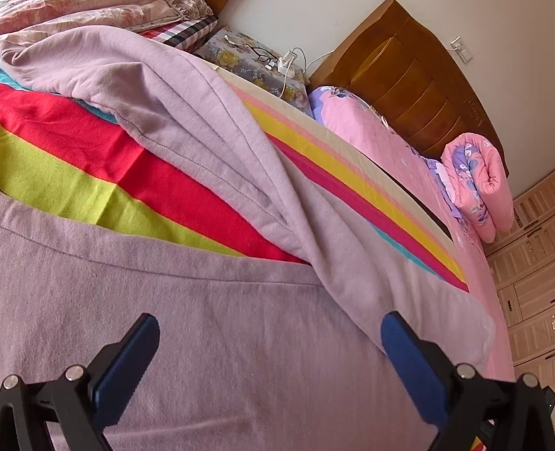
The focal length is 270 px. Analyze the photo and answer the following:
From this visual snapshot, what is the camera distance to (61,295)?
0.366 ft

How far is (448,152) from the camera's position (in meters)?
1.39

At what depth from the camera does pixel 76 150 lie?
15.4 centimetres

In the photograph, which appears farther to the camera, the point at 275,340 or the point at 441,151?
the point at 441,151

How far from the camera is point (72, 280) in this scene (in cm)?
12.0

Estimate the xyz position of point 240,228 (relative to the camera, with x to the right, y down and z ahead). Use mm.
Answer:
(-29, 2, 213)

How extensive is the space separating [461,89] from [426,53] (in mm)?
365

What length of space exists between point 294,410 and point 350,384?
6.5cm

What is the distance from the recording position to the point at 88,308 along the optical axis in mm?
119

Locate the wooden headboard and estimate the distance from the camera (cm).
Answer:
[407, 80], 115.6 cm

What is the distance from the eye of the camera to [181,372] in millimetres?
134

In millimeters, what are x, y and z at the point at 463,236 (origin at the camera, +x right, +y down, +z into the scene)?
(1006, 46, 1200)

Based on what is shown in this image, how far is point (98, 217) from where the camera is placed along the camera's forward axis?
14.7 centimetres

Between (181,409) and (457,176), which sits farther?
(457,176)

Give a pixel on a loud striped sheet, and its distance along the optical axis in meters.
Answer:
[68, 159], 0.146 meters

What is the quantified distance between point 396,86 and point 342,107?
0.47 meters

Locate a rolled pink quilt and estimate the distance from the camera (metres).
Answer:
(477, 181), 1.170 metres

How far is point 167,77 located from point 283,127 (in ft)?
0.53

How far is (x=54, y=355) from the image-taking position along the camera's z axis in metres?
0.09

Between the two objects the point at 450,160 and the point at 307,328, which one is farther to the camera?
the point at 450,160
